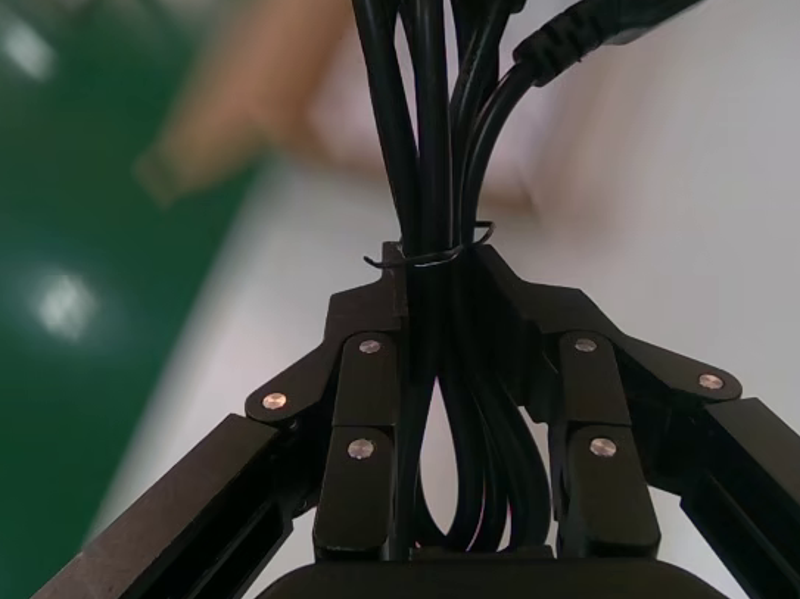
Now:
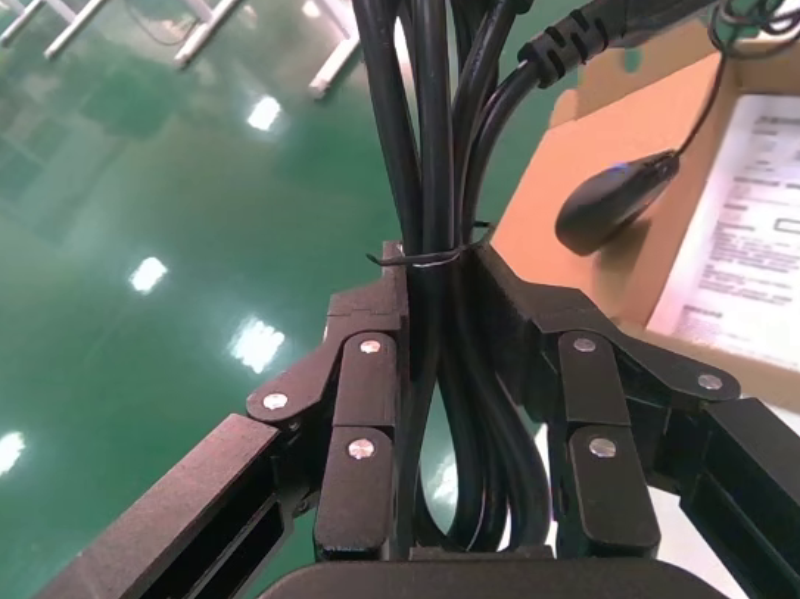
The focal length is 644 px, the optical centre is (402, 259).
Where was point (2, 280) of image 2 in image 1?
out of view
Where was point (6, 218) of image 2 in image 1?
out of view
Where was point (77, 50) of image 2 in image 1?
out of view
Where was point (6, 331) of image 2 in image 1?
out of view
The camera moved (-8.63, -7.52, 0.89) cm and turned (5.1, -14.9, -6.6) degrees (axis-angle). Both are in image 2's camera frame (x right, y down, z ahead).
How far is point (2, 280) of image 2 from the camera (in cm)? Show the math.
Same point in image 1: out of view, so can't triangulate
Depth ~ 237.9 cm
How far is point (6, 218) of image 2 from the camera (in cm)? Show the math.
Same point in image 1: out of view, so can't triangulate
Depth ~ 261.5 cm
